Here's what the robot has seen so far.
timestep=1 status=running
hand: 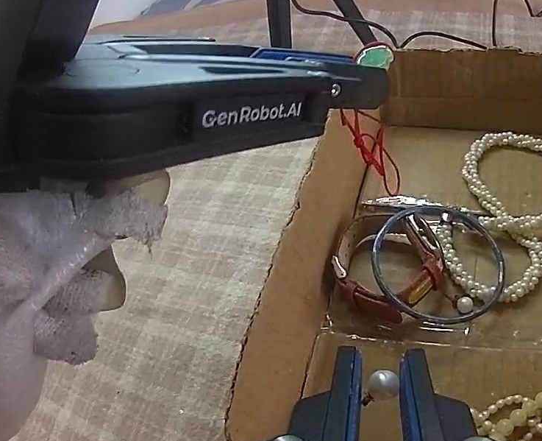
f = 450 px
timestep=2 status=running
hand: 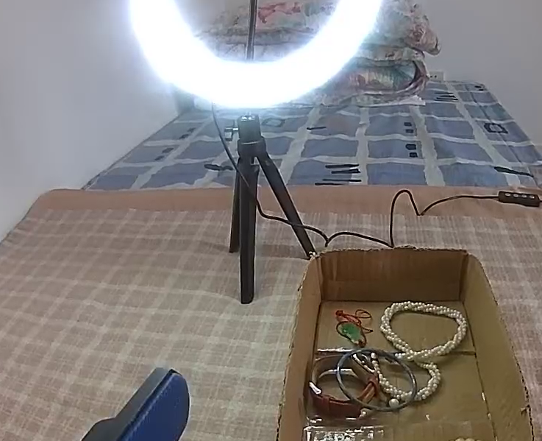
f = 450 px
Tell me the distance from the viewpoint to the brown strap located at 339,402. 340 millimeters
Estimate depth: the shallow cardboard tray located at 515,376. 287 millimeters
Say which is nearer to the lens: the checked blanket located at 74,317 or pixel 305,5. the checked blanket located at 74,317
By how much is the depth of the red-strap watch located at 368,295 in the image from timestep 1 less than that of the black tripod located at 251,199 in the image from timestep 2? 284 millimeters
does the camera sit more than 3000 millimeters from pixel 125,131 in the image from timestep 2 nope
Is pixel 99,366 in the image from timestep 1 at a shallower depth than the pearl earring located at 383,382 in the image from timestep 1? nope
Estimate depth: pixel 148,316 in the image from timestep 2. 506 millimeters
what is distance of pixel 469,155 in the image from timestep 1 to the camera 265 millimeters
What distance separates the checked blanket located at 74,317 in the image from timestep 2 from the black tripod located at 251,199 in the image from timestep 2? 262 millimeters
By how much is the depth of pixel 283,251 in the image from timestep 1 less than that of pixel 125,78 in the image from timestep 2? 889 millimeters
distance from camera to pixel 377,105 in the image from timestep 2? 1270 millimeters
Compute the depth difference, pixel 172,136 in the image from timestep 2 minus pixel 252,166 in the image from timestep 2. 698 millimeters
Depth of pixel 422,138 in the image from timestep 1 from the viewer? 298 millimeters
